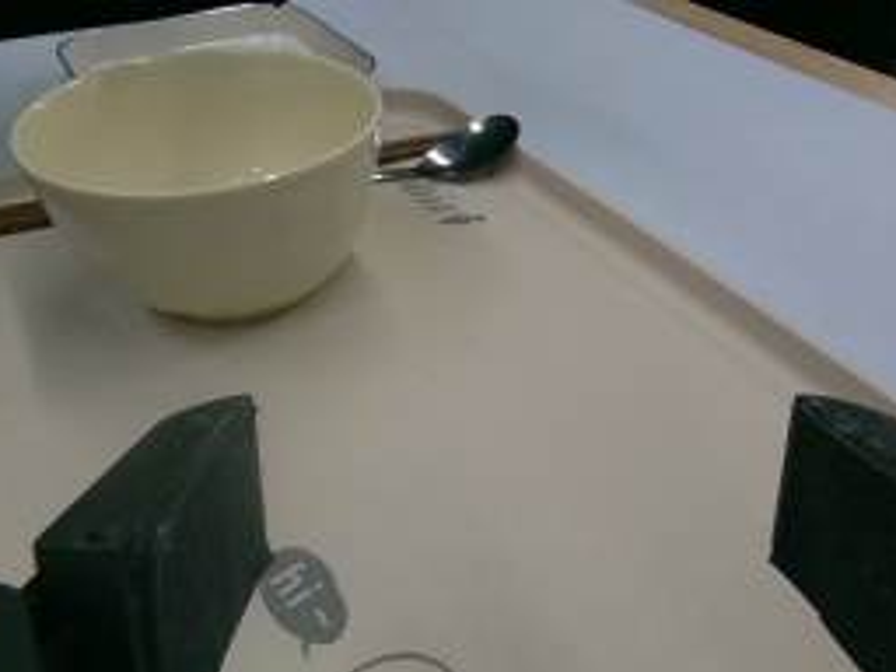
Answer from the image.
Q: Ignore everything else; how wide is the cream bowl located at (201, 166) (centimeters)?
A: 10.2 cm
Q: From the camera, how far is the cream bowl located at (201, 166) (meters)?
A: 0.315 m
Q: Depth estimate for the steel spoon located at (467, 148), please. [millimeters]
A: 354 mm
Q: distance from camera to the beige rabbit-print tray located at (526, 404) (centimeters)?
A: 25.0 cm
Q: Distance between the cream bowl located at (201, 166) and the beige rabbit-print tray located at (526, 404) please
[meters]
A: 0.177 m
